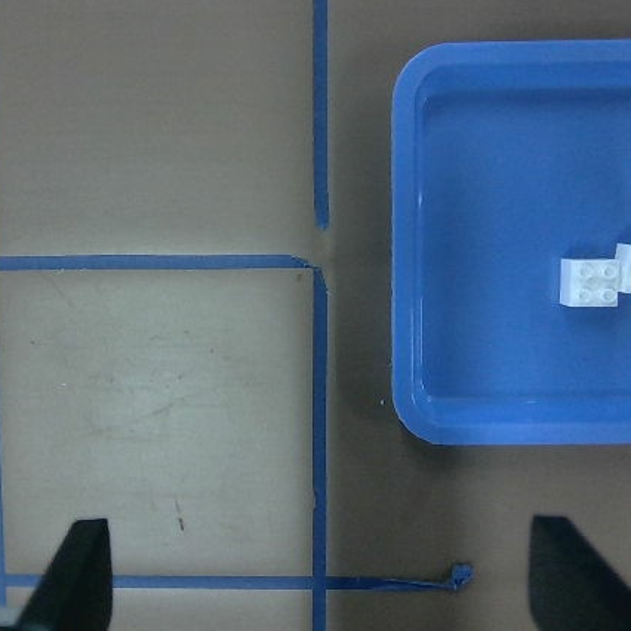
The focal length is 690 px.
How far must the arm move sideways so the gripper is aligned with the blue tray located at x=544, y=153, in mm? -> 175 millimetres to the right
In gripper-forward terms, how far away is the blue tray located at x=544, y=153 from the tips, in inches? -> 13.1 inches
